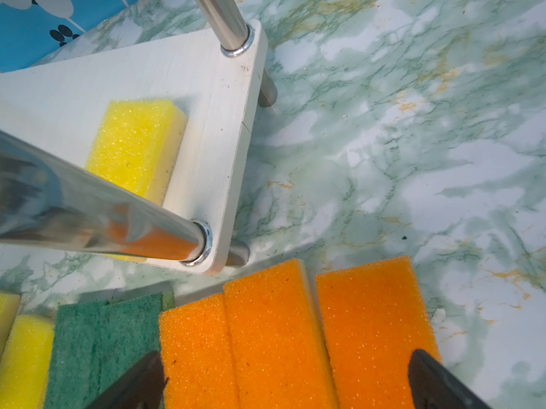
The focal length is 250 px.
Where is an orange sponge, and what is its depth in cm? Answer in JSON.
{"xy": [376, 323], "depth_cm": 16.8}
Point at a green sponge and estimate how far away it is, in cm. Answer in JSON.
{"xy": [105, 334], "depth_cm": 24.1}
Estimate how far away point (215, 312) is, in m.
0.208
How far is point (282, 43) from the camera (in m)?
0.281
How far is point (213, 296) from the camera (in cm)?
21.2
